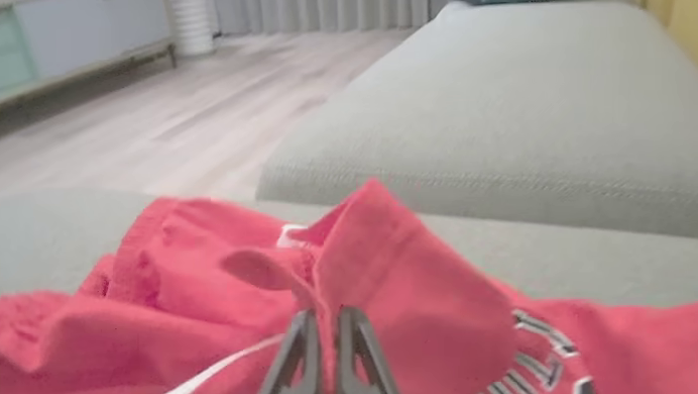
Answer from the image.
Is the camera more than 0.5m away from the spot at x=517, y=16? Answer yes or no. yes
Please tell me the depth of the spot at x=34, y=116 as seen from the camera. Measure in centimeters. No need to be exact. 242cm
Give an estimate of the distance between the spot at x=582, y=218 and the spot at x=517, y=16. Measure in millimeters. 835mm
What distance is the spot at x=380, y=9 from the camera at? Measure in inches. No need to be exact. 148in
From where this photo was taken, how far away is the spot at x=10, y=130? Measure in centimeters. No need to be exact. 222cm
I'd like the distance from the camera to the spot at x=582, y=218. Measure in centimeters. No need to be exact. 48cm
